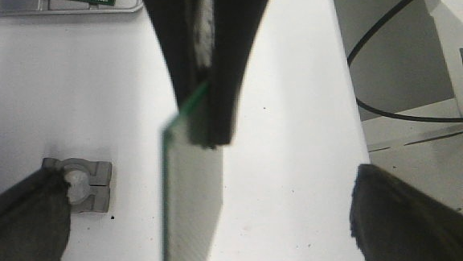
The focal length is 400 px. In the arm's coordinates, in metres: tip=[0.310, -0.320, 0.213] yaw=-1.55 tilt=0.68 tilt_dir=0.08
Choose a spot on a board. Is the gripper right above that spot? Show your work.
Board: at (189, 225)
Where the gripper would land: (204, 216)
Gap right in the image ≈ -0.004 m
Gap up in the image ≈ -0.003 m
Image right, in the arm's axes = (cos(yaw), sin(yaw)) = (cos(-1.55), sin(-1.55)) = (0.021, -1.000)
Image up, in the arm's axes = (-sin(yaw), cos(yaw)) = (1.000, 0.021)
Move = gap right · image right + gap up · image up = -0.004 · (0.021, -1.000) + (-0.003) · (1.000, 0.021) = (-0.003, 0.004) m
Target = tip + move = (0.310, -0.320) + (-0.003, 0.004) = (0.307, -0.316) m
Length of the move = √((-0.003)² + 0.004²) = 0.005 m
Lined up (within 0.02 m)? 0.005 < 0.02, so yes
